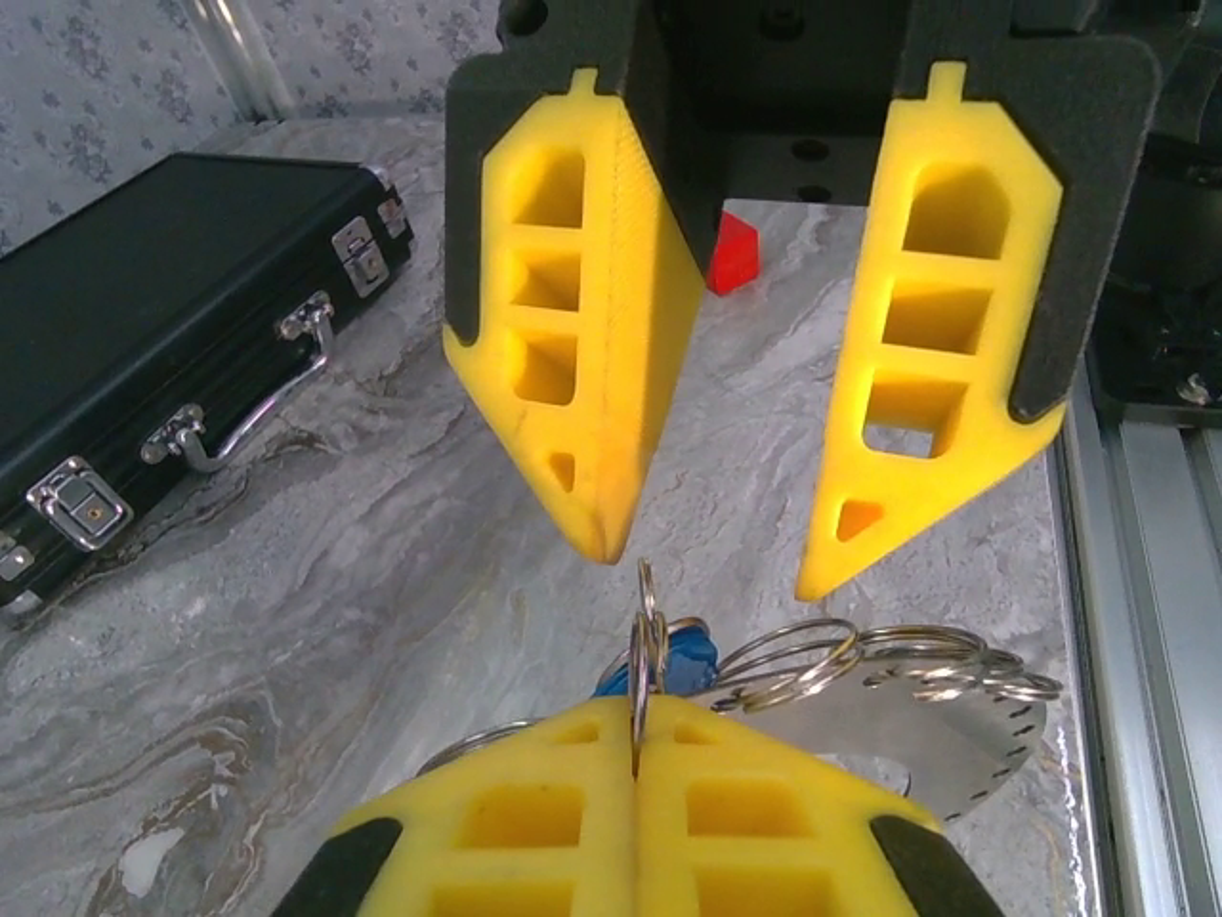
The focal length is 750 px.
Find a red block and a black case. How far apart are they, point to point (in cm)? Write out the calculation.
Red block: at (736, 253), depth ≈ 40.3 cm
Black case: at (180, 304), depth ≈ 36.7 cm
Offset across the image ≈ 28.2 cm
Depth offset = 40.3 - 36.7 = 3.6 cm
Total distance = √(offset across the image² + depth offset²) = √(28.2² + 3.6²) = 28.4 cm
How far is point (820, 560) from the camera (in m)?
0.095
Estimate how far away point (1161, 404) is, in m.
0.306
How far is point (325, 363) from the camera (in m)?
0.424
